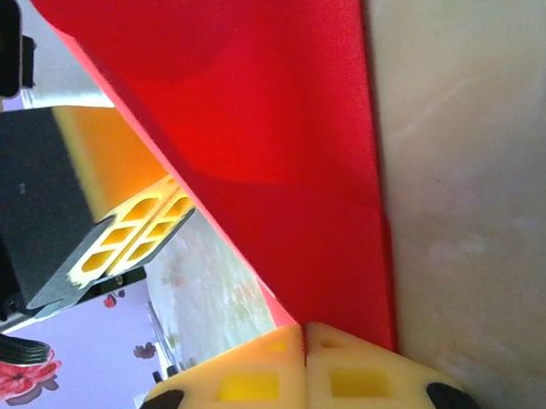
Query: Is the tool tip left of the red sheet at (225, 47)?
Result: nope
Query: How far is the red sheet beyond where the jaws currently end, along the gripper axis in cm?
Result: approx. 1.4 cm
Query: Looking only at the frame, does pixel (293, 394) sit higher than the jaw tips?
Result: nope
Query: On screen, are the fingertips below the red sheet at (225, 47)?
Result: yep
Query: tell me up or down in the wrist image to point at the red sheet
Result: up
